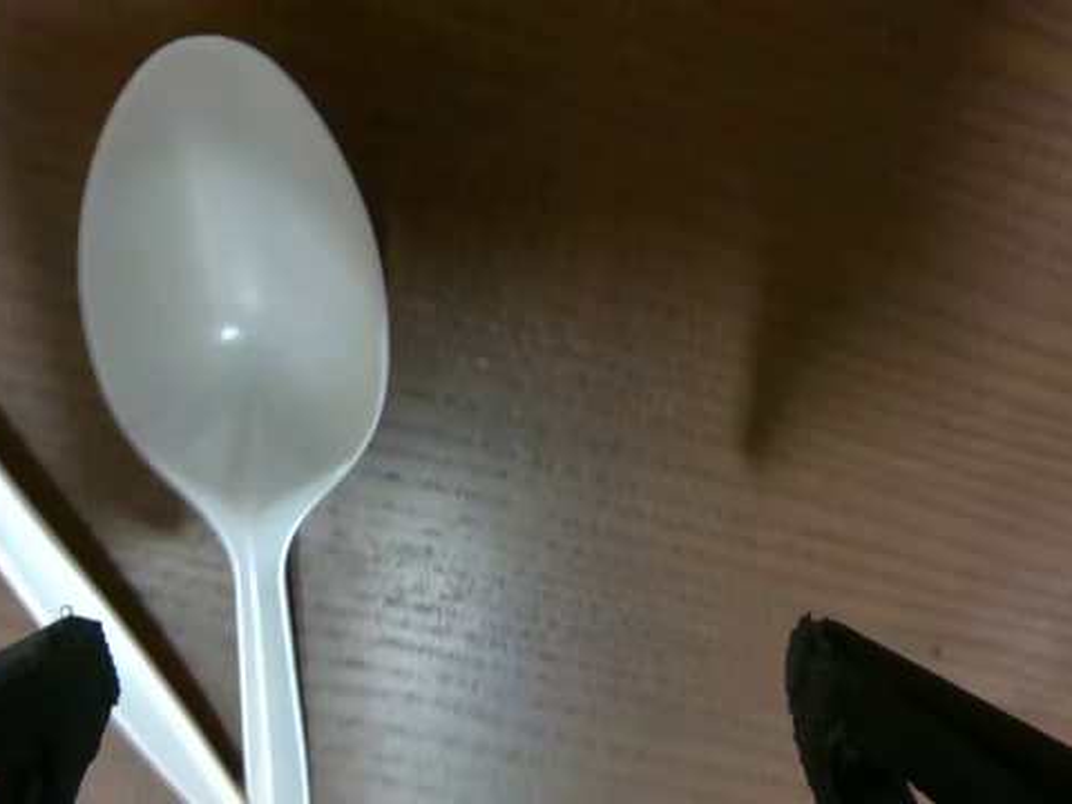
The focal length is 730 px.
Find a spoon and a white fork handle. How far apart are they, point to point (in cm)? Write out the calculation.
Spoon: at (228, 260), depth ≈ 9.7 cm
White fork handle: at (50, 584), depth ≈ 11.5 cm
Gap in the image plane ≈ 5.9 cm
Depth gap = 11.5 − 9.7 = 1.8 cm
Straight-line distance = √(gap in the image plane² + depth gap²) = √(5.9² + 1.8²) = 6.2 cm
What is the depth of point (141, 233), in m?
0.10
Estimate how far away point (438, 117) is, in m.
0.09
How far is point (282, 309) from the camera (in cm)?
10.0
